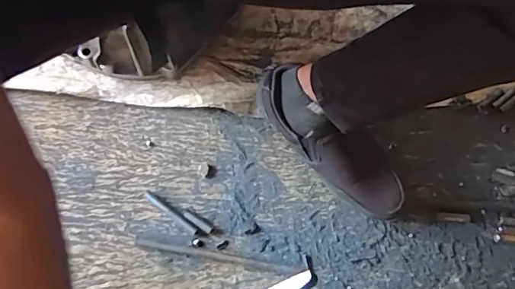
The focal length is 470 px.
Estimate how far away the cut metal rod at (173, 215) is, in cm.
65.6
